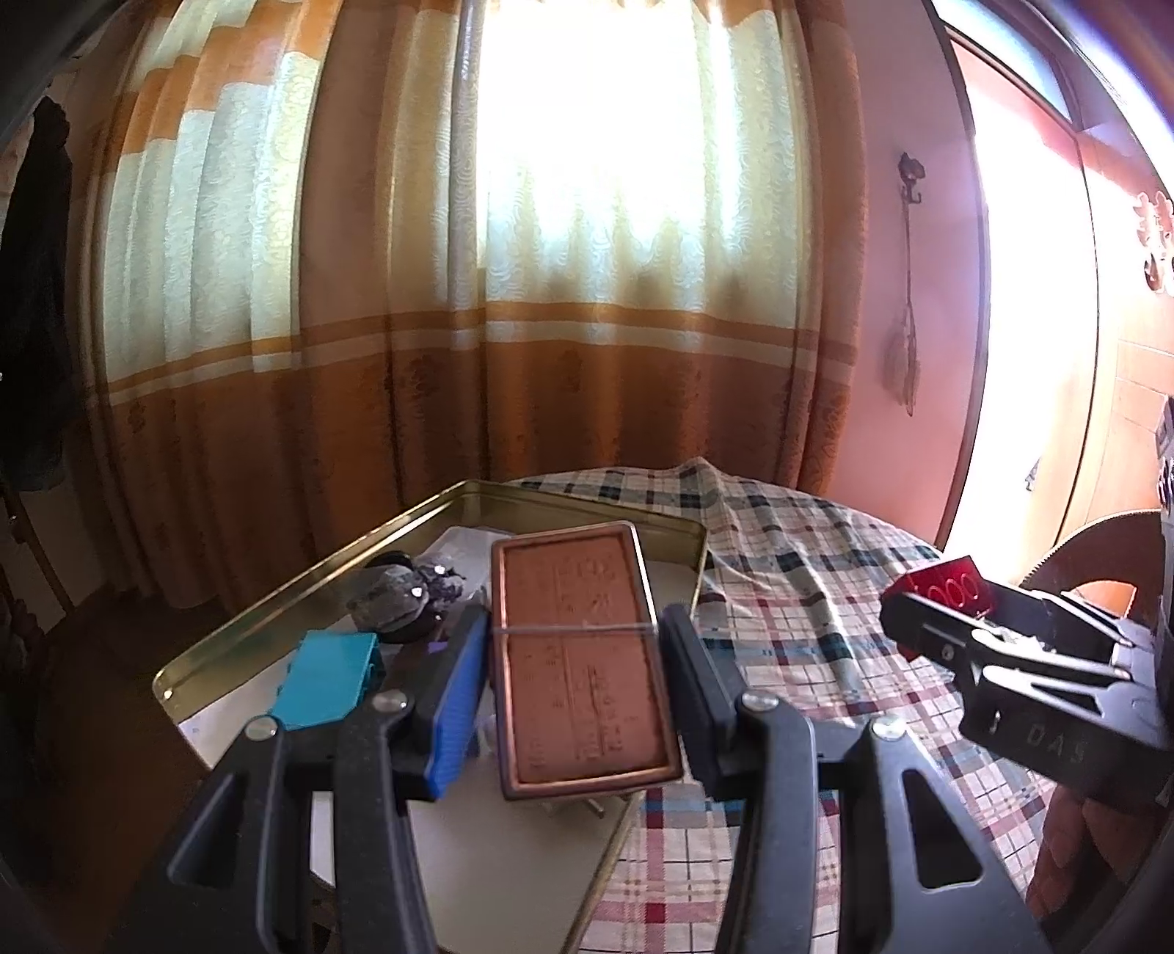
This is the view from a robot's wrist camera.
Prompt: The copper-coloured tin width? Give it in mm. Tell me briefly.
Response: The physical width of the copper-coloured tin comes out to 40mm.

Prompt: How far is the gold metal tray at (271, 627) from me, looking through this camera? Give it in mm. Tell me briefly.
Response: The camera sees the gold metal tray at (271, 627) at a depth of 191mm.

